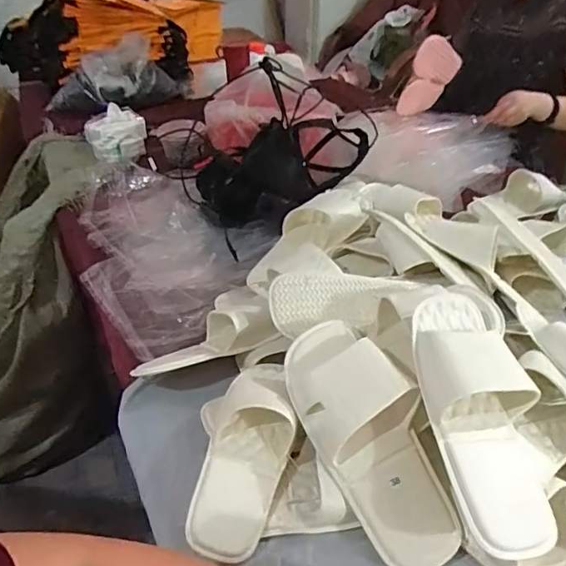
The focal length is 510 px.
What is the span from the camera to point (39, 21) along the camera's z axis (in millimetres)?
1641

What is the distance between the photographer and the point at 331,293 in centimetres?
66.1

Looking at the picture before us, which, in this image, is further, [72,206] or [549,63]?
[549,63]

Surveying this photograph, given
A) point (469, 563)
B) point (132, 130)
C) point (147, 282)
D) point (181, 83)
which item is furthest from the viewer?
point (181, 83)

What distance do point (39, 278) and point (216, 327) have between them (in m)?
0.569

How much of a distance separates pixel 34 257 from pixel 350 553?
3.018 ft

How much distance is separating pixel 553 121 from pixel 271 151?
2.421 ft

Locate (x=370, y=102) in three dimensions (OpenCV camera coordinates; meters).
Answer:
(0.250, -0.512, 1.457)

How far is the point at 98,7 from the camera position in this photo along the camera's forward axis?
155.6cm

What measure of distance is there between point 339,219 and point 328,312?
0.799 feet

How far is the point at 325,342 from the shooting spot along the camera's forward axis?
60.3cm

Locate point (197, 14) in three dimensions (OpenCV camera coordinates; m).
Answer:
(-0.315, -0.990, 1.892)

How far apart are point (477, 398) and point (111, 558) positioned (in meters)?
0.379

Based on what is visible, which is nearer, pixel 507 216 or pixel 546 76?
pixel 507 216

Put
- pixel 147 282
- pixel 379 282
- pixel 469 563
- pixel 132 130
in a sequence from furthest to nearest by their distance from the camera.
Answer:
pixel 132 130, pixel 147 282, pixel 379 282, pixel 469 563

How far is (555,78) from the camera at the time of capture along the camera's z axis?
1.396 m

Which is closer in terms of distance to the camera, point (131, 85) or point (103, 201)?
point (103, 201)

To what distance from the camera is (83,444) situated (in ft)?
4.298

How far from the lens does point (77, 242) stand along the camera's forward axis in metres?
1.101

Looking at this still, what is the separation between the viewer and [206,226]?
3.192 feet

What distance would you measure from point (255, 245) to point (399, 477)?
1.737 ft

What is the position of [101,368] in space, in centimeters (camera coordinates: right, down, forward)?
(-44.3, 20.8, 122.6)

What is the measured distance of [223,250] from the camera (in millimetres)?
925
